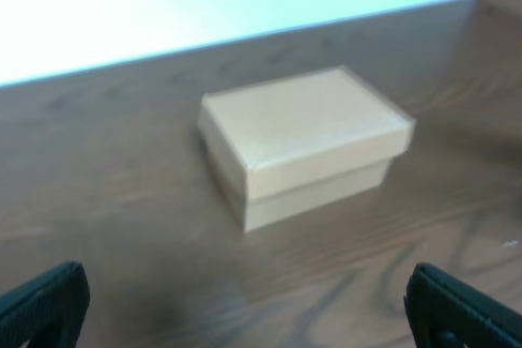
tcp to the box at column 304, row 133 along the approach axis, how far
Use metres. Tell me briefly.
Close to 0.261 m.
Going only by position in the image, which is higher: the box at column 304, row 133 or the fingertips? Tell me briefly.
In the image, the box at column 304, row 133 appears higher than the fingertips.
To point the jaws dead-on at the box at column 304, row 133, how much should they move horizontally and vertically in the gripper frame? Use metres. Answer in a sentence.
It's 0.062 m to the right and 0.061 m down in the gripper's frame.
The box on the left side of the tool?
no
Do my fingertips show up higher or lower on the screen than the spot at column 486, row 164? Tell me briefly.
The fingertips are lower in the photo.
